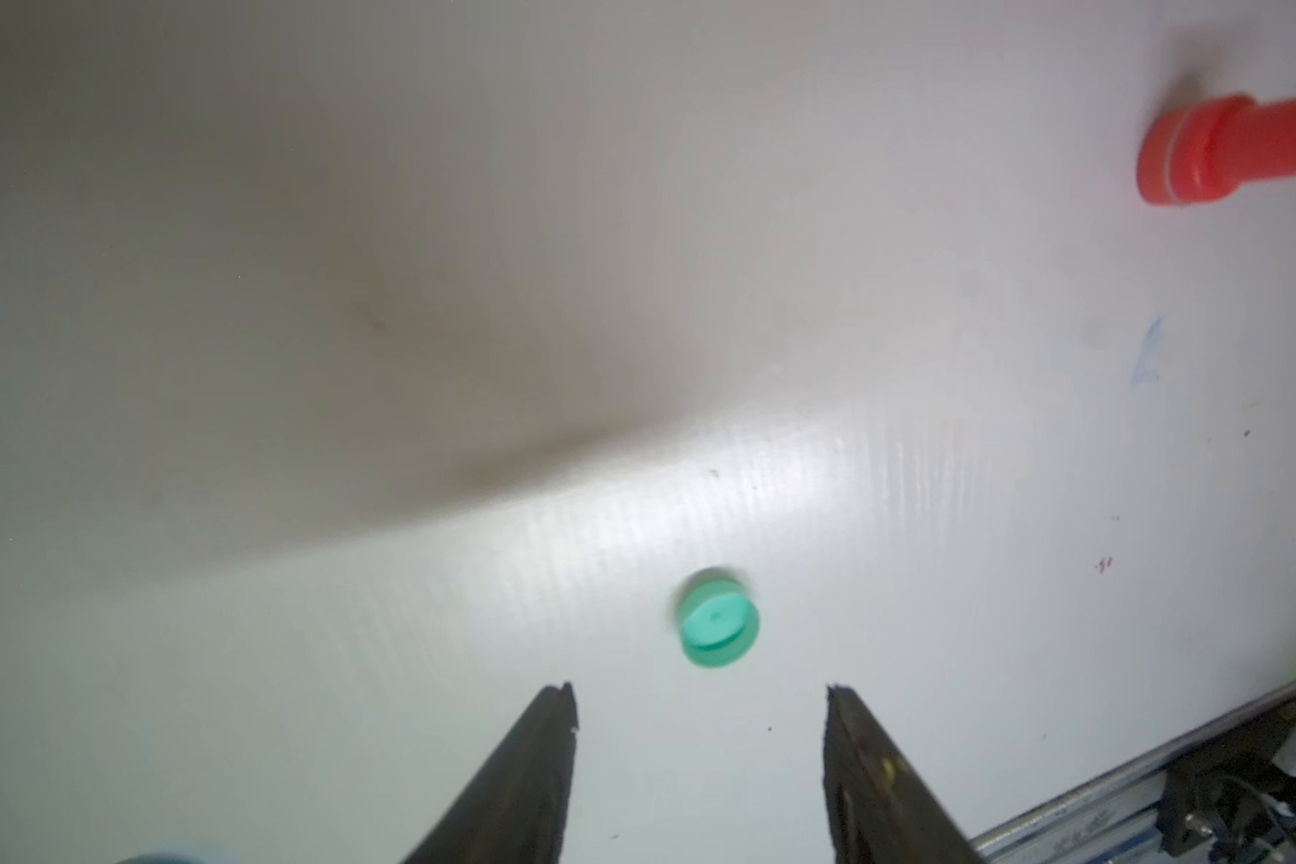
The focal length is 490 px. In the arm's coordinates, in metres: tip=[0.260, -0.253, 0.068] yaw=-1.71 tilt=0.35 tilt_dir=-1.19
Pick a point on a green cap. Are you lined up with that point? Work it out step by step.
Green cap: at (717, 617)
Where the gripper would land: (640, 561)
Error right in the picture ~ 0.023 m
Error up in the picture ~ -0.021 m
Picture right, in the arm's axes = (cos(yaw), sin(yaw)) = (cos(-1.71), sin(-1.71)) = (-0.139, -0.990)
Picture up, in the arm's axes = (-sin(yaw), cos(yaw)) = (0.990, -0.139)
Move = error right * picture right + error up * picture up = 0.023 * (-0.139, -0.990) + (-0.021) * (0.990, -0.139) = (-0.024, -0.020) m
Goal = tip + move = (0.260, -0.253) + (-0.024, -0.020) = (0.236, -0.273) m
Length of the move = sqrt((-0.024)**2 + (-0.020)**2) = 0.031 m
Lined up (within 0.02 m)? 0.031 >= 0.02, so no
